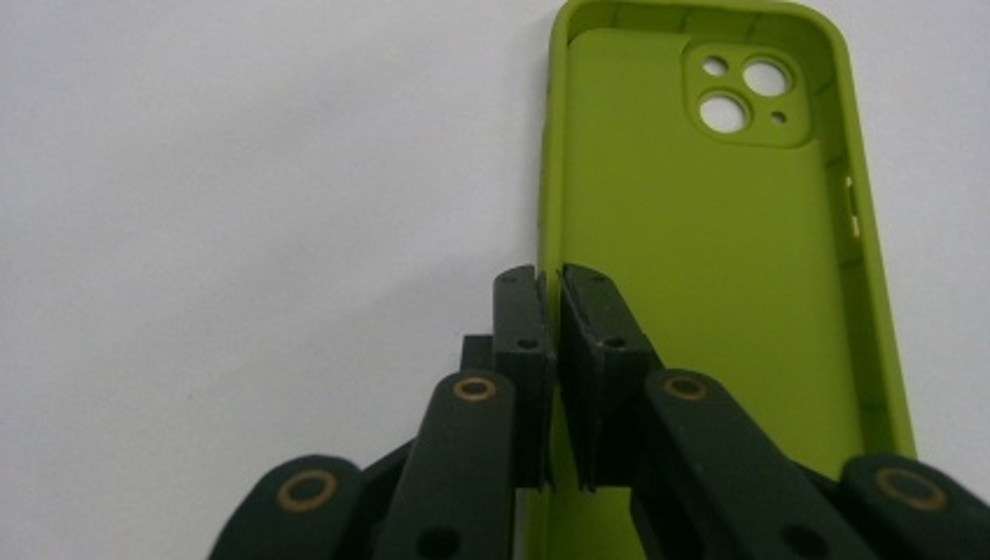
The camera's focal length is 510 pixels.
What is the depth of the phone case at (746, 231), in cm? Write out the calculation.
Physical span ≈ 7.2 cm
Edge pixels: (543, 265), (873, 210)
Apparent span = sqrt((873 - 543)^2 + (265 - 210)^2) = 335 px
Depth = focal length * physical span / apparent span = 510 * 7.2 / 335 = 11.0 cm
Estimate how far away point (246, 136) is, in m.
0.13
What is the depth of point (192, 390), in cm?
10.8
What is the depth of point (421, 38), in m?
0.14
